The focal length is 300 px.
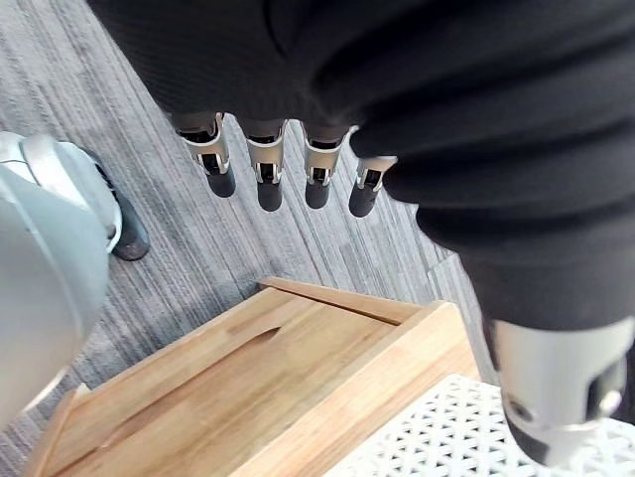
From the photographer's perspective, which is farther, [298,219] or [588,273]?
[298,219]

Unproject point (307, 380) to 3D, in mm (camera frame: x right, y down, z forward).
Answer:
(-16, 114, 262)

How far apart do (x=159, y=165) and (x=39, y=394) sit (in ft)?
1.494

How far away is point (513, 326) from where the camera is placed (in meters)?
0.063

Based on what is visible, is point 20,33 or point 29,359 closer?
point 29,359

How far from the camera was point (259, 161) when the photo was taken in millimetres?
152

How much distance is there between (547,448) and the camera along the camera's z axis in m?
0.079

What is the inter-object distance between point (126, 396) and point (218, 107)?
1.429 ft

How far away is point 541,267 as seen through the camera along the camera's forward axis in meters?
0.051

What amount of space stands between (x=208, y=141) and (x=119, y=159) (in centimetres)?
50.6

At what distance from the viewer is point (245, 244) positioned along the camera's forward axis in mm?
630

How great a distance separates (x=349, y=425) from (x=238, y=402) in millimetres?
114

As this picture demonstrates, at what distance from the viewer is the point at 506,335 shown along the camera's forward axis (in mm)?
67

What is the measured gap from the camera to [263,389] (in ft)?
0.904

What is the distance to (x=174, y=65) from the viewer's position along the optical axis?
0.222 feet

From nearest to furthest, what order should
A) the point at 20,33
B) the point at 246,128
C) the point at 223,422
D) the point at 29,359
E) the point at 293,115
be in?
the point at 293,115, the point at 246,128, the point at 29,359, the point at 223,422, the point at 20,33

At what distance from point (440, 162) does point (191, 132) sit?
101 mm

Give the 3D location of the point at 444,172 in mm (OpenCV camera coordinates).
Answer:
(22, -14, 54)

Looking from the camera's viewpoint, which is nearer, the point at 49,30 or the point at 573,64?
the point at 573,64

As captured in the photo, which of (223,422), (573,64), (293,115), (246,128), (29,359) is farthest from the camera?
(223,422)

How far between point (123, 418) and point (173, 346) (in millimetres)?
161

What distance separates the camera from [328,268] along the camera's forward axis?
738 mm

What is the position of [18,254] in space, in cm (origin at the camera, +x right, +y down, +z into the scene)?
(-16.3, 0.3, 15.8)
